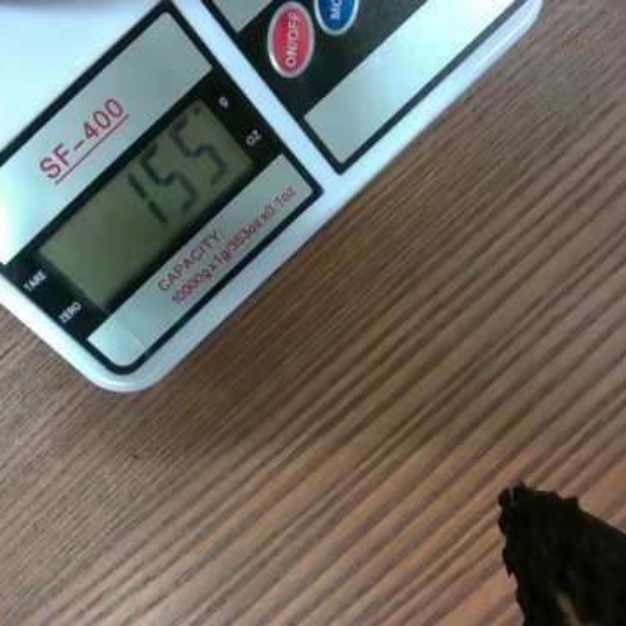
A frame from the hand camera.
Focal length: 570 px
Would you say the scale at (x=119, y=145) is left or right of the gripper? -> left
Is the display positioned to the left or right of the gripper in this frame? -> left
Estimate depth: the scale. Measure in centimetres. -> 12.5
By how much should the gripper move forward to bring its tips level with the display? Measure in centimetres. -> 5.7
